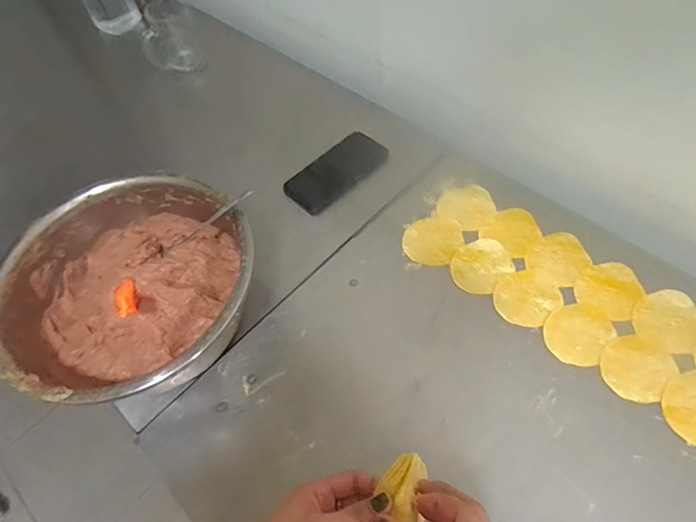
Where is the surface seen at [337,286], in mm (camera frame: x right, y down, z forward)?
(-14, 33, 609)

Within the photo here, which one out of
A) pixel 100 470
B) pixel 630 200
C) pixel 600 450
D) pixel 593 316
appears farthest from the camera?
pixel 100 470

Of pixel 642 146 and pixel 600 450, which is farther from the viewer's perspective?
pixel 642 146

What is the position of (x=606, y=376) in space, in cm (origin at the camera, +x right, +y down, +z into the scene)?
(29.3, 13.1, 52.1)

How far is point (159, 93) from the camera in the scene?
924 millimetres

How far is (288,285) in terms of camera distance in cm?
61.4

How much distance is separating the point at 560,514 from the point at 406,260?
330mm

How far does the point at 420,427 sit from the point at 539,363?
0.522 feet

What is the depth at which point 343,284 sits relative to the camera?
2.004 ft

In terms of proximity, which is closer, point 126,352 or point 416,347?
point 126,352

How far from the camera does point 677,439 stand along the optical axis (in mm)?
481

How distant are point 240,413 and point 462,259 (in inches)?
13.42

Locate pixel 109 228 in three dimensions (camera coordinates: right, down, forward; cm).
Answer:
(-31.7, -4.4, 61.2)

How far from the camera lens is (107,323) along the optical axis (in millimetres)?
499

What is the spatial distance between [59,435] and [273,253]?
1035 millimetres

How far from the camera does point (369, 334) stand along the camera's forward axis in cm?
56.9

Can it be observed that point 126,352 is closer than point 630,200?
Yes

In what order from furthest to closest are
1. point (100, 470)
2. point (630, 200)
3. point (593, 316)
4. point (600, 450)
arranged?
point (100, 470)
point (630, 200)
point (593, 316)
point (600, 450)

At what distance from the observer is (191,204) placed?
623 millimetres

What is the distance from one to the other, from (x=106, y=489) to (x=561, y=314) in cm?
123.4

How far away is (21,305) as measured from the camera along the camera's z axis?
20.92 inches

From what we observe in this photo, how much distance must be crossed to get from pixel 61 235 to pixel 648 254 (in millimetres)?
761

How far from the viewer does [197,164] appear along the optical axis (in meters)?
1.04
